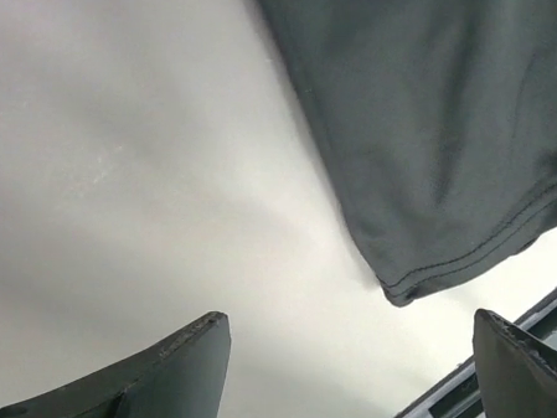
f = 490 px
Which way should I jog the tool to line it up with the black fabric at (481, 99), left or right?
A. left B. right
B
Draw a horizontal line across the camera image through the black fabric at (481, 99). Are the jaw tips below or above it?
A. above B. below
B
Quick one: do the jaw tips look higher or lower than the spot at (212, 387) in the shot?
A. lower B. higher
B
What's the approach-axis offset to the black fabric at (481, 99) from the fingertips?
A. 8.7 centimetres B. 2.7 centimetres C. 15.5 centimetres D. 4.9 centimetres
A
